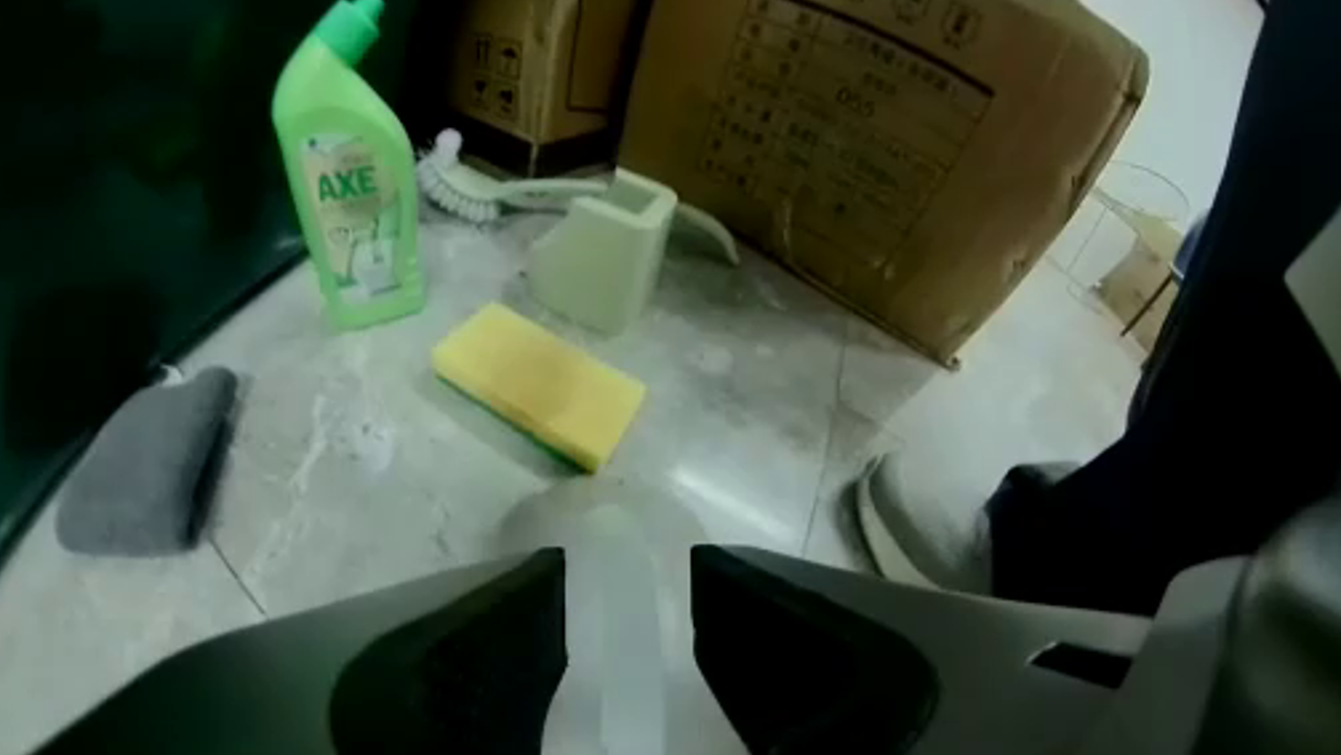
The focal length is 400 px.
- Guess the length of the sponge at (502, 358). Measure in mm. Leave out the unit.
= 145
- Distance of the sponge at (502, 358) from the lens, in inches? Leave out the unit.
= 11.2
